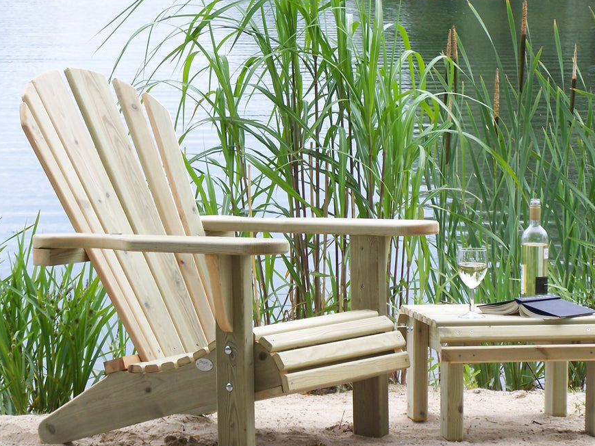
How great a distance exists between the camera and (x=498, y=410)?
460 centimetres

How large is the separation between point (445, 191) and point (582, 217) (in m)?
0.47

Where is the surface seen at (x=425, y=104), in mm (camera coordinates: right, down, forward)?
(374, -347, 5149)

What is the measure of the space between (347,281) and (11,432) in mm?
2101

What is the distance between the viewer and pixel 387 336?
12.9 feet

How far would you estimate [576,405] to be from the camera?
178 inches

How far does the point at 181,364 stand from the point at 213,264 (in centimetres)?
29

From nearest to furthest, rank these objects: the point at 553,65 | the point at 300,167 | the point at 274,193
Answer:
the point at 300,167 < the point at 274,193 < the point at 553,65

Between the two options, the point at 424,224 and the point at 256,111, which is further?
the point at 256,111

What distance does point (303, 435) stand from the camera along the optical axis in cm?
420

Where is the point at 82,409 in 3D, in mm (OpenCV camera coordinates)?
(-469, 407, 3853)

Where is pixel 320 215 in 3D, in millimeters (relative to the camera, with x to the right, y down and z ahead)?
(68, -22, 5344)

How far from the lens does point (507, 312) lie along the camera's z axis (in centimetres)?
413

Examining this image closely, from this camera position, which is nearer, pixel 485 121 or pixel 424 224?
pixel 424 224

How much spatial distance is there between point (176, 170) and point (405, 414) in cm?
87

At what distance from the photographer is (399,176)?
5.00 m

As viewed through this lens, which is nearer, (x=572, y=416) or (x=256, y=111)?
(x=572, y=416)

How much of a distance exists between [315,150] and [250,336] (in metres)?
1.44

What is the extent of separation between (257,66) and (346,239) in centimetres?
93

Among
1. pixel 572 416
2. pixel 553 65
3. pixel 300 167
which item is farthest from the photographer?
pixel 553 65

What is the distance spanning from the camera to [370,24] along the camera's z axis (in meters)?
5.05

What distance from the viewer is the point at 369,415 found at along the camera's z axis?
414 centimetres

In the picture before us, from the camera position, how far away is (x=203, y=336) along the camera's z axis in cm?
434
